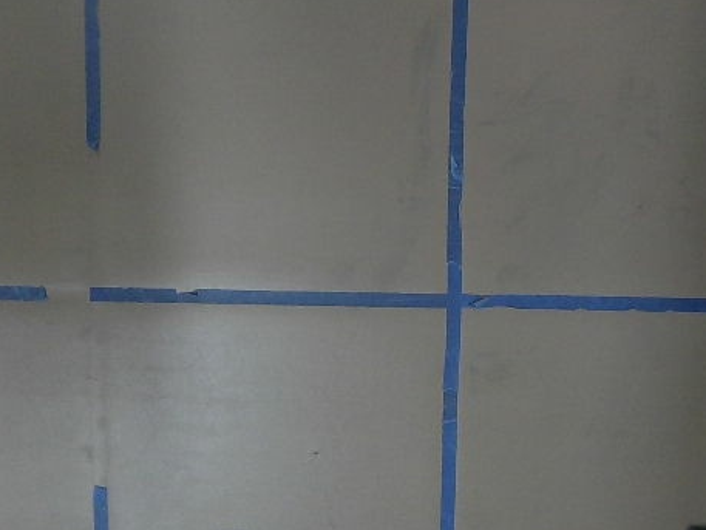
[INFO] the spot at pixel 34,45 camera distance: 19.8 inches
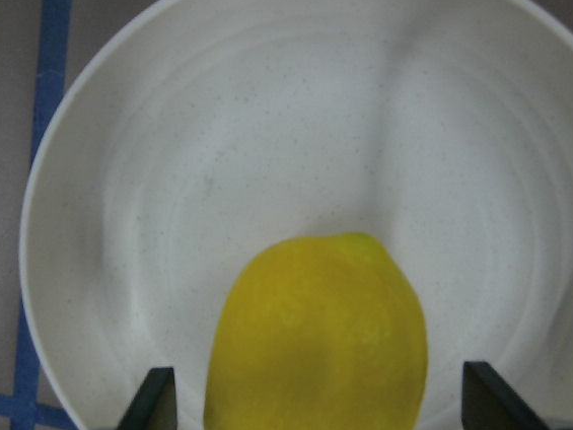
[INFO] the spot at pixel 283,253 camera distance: 5.7 inches
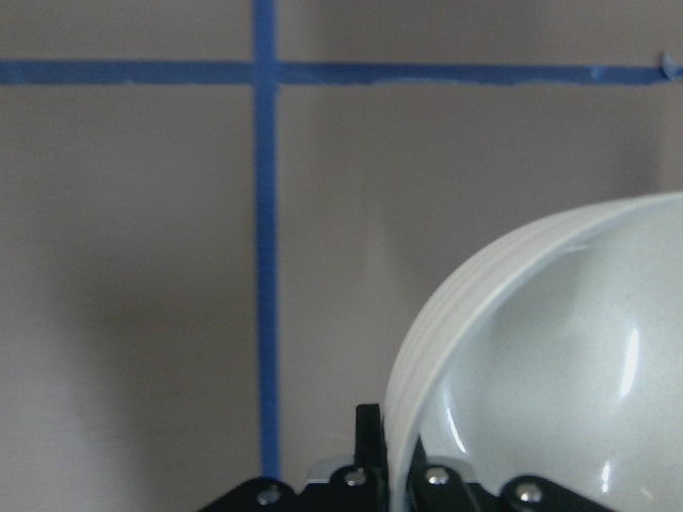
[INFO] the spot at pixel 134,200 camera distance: 8.6 inches
